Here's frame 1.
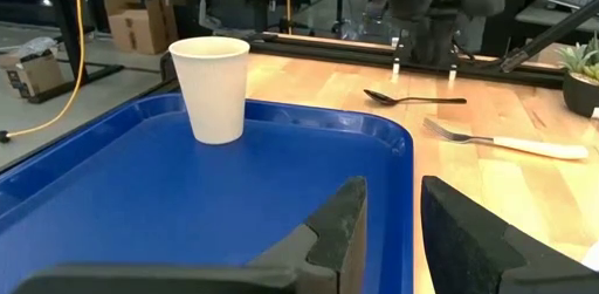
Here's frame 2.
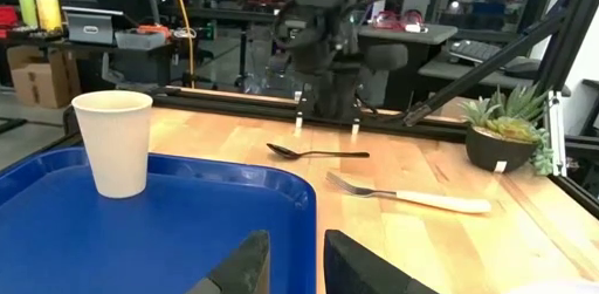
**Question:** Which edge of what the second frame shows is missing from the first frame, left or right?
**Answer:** right

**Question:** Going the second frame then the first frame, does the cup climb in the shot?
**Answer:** yes

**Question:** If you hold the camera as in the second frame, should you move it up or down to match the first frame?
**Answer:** down

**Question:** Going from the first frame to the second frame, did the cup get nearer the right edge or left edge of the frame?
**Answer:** left edge

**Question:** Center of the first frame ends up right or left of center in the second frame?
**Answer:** left

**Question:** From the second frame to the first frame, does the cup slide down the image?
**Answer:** no

